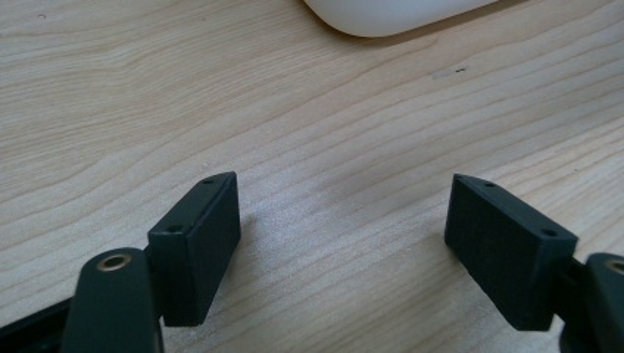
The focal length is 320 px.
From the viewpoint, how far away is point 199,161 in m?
0.121

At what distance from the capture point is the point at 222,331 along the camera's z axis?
0.094 metres

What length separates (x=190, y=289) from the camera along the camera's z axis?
63 millimetres

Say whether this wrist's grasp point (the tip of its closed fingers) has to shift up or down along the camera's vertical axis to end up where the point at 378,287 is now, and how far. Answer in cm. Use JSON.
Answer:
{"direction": "down", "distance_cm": 2.7}

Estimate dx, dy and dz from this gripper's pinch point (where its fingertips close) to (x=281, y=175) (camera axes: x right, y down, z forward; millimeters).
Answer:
(-21, -8, 5)

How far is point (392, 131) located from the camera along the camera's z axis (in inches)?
5.06

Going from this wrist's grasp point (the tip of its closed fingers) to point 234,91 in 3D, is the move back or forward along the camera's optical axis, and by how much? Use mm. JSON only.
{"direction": "forward", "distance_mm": 24}

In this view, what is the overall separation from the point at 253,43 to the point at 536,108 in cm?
12.9

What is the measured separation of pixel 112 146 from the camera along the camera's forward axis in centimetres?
12.4

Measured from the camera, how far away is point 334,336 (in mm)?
94

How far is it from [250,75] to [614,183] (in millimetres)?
149

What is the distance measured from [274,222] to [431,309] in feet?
0.186

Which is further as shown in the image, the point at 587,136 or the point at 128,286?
the point at 587,136

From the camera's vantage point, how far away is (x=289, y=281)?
0.101 metres

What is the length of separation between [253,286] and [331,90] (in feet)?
0.281

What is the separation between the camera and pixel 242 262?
0.340ft

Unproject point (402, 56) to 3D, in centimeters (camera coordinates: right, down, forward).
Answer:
(4.2, -5.6, 14.9)

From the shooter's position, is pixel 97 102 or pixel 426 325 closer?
pixel 426 325

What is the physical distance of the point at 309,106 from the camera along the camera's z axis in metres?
0.134

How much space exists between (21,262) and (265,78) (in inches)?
4.31

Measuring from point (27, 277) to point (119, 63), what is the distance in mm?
95

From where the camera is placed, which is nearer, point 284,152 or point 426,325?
point 426,325

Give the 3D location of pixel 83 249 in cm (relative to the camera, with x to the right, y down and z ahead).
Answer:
(-7.6, 2.4, 10.5)

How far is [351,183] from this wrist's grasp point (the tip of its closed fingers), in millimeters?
8

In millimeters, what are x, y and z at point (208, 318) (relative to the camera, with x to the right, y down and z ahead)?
(-31, 43, 96)

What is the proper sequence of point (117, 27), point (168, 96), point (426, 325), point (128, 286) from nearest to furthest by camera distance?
point (128, 286) → point (426, 325) → point (168, 96) → point (117, 27)

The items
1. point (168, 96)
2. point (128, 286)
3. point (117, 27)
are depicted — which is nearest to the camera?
point (128, 286)
